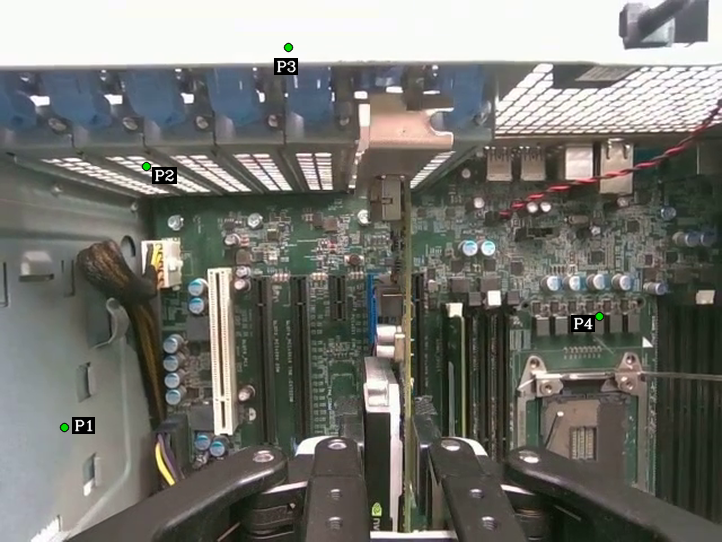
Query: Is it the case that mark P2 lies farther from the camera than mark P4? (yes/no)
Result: no
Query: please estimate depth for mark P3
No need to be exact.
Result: 3 inches
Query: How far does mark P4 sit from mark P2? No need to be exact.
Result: 9 inches
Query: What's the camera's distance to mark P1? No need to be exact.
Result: 6 inches
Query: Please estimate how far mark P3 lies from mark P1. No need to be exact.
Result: 6 inches
